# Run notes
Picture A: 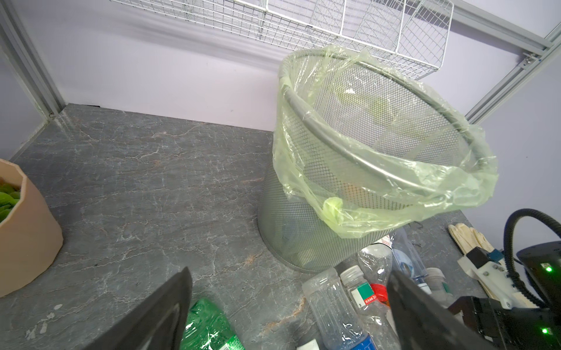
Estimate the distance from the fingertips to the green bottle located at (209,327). 24.7 centimeters in a straight line.
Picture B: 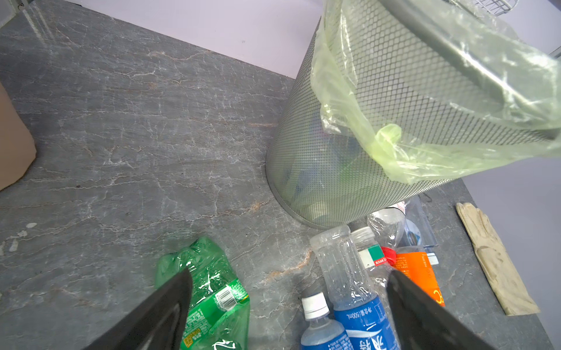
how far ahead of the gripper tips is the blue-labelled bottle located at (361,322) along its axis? Something like 7.9 centimeters.
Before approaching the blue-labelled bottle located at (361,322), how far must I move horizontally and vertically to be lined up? That's 9.8 centimeters right and 17.9 centimeters down.
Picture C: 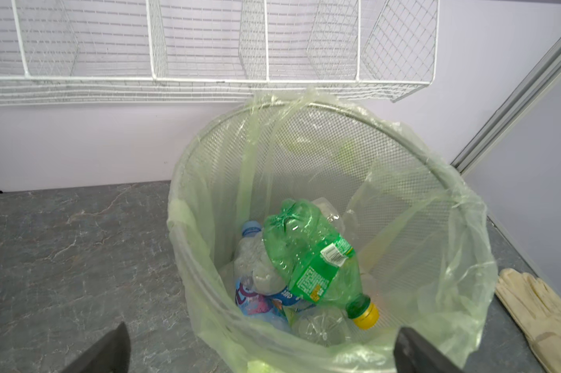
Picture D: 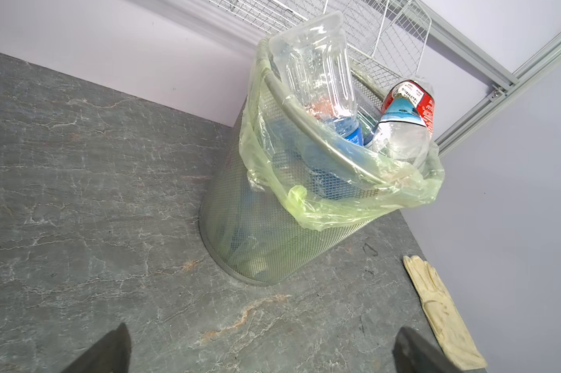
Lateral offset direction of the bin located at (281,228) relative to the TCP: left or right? Confirmed: right.
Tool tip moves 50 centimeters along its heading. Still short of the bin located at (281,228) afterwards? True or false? False
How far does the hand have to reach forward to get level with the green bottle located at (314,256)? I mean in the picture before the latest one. 16.9 centimeters along the approach axis.
